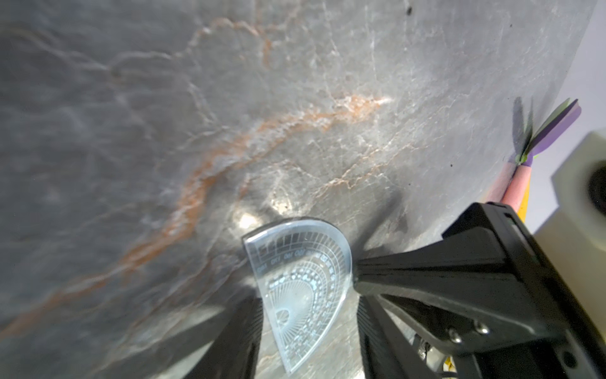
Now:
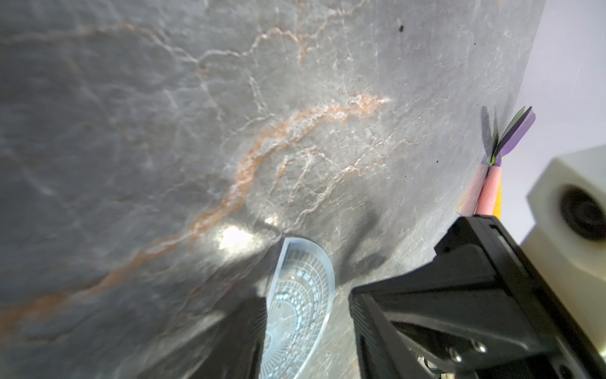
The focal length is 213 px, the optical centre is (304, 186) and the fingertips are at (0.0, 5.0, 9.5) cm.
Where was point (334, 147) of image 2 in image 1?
[314, 159]
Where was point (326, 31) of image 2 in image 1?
[299, 20]
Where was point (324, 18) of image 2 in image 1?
[296, 2]
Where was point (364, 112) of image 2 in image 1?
[355, 116]
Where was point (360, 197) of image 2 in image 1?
[350, 211]
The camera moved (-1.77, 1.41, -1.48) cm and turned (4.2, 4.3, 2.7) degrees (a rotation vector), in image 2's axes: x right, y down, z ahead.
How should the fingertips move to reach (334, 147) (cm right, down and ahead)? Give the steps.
Same point in image 1: (314, 159)
Lens distortion: small
With the camera's turn undone = (314, 159) rotated by (-4.2, -4.3, -2.7) degrees = (297, 175)
Disparity in x = 297 - 334 = -37 px
Pixels from centre = 297 - 304 = -7 px
Depth = (focal length * move right - pixels from centre * move ahead) / disparity = (213 * (-1.77) - (-7) * (-1.48)) / (-37) = (-377.01 - 10.36) / (-37) = -387.37 / (-37) = 10.5 cm
Right of the camera = (x - centre x) * depth / focal length = (334 - 304) * 10.5 / 213 = 1.5 cm
Down from the camera = (y - centre y) * depth / focal length = (147 - 186) * 10.5 / 213 = -1.9 cm
Offset = (right, down, depth) - fingertips = (1.5, -1.9, 10.5) - (0.0, 5.0, 9.5) = (1.5, -6.9, 1.0) cm
Would closing now pinch that exact spot? no
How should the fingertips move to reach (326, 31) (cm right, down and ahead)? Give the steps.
Same point in image 1: (299, 20)
Lens distortion: small
With the camera's turn undone = (299, 20) rotated by (-4.2, -4.3, -2.7) degrees = (277, 44)
Disparity in x = 277 - 326 = -49 px
Pixels from centre = 277 - 304 = -27 px
Depth = (focal length * move right - pixels from centre * move ahead) / disparity = (213 * (-1.77) - (-27) * (-1.48)) / (-49) = (-377.01 - 39.96) / (-49) = -416.97 / (-49) = 8.5 cm
Right of the camera: about 0.8 cm
Down from the camera: about -5.8 cm
Offset = (right, down, depth) - fingertips = (0.8, -5.8, 8.5) - (0.0, 5.0, 9.5) = (0.8, -10.8, -1.0) cm
Would closing now pinch that exact spot? no
